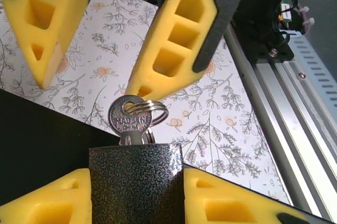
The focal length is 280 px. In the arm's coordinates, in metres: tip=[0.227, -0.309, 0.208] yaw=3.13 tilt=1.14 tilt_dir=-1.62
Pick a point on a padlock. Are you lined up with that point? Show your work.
Padlock: at (135, 189)
Where the gripper would land, going straight down: (137, 185)
Offset right in the picture ≈ -0.001 m
Offset up in the picture ≈ -0.005 m
Picture right, in the arm's axes = (cos(yaw), sin(yaw)) = (cos(3.13), sin(3.13)) = (-1.000, 0.012)
Picture up, in the arm's axes = (-sin(yaw), cos(yaw)) = (-0.012, -1.000)
Move = offset right × picture right + offset up × picture up = -0.001 × (-1.000, 0.012) + (-0.005) × (-0.012, -1.000) = (0.001, 0.005) m
New position = tip + move = (0.227, -0.309) + (0.001, 0.005) = (0.228, -0.304) m
Length of the move = √(0.001² + 0.005²) = 0.005 m
Lined up (within 0.02 m)? 0.005 < 0.02, so yes
